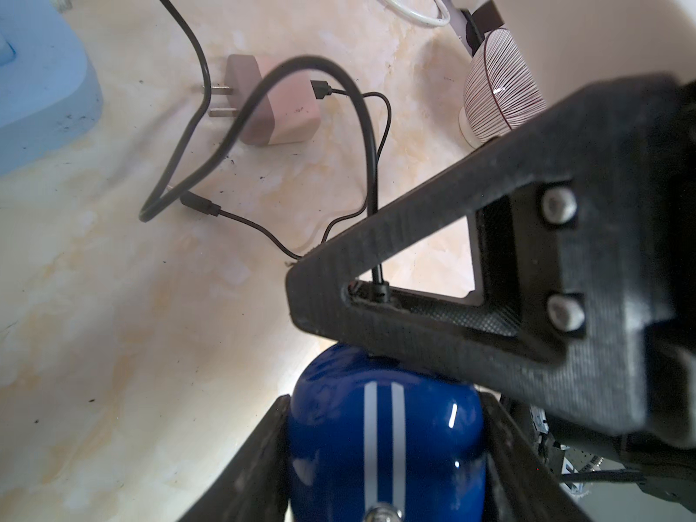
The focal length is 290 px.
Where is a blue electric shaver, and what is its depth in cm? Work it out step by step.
Position in the image: (383, 433)
Edge pixels: (287, 433), (485, 433)
Size in the image = 485 - 287 = 198 px
Real size ~ 5.0 cm
Depth = focal length * real size / size in the image = 290 * 5.0 / 198 = 7.3 cm
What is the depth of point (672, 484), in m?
0.181
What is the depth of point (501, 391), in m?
0.068
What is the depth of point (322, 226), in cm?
20.0
